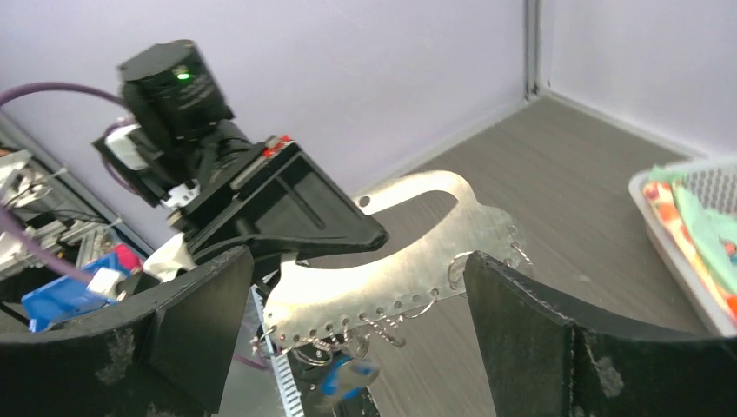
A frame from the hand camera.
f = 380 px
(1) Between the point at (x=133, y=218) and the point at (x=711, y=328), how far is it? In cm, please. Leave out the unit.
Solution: 96.6
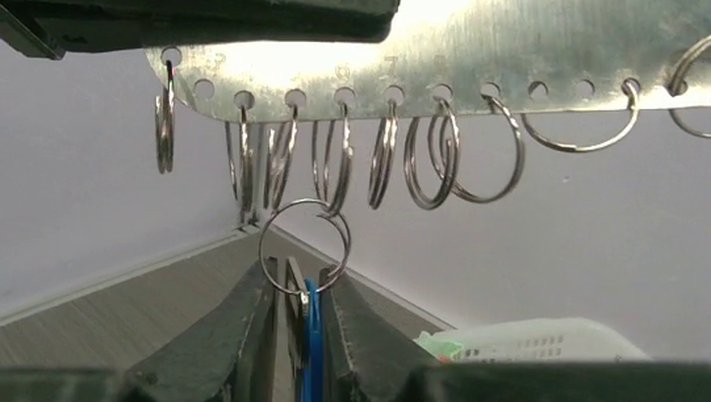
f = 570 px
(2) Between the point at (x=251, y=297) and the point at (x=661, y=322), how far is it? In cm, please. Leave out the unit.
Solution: 61.4
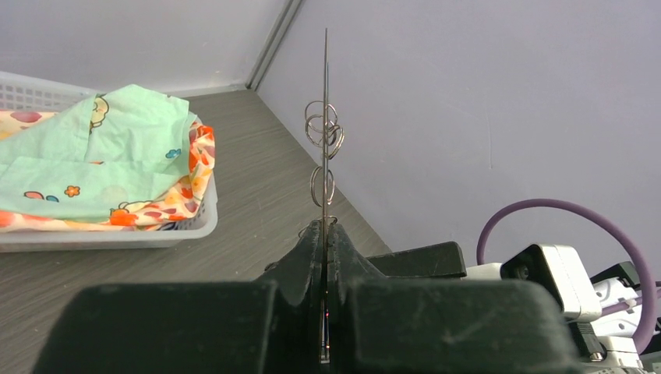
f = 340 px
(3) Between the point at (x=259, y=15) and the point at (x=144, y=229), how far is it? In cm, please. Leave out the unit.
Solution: 56.4
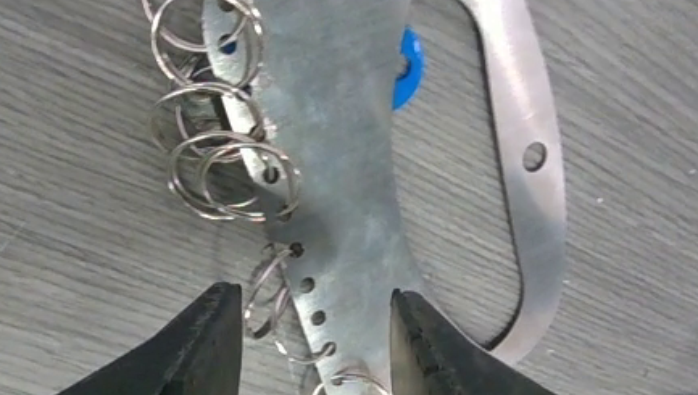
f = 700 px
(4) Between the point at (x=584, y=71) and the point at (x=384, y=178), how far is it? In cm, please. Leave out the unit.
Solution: 6.3
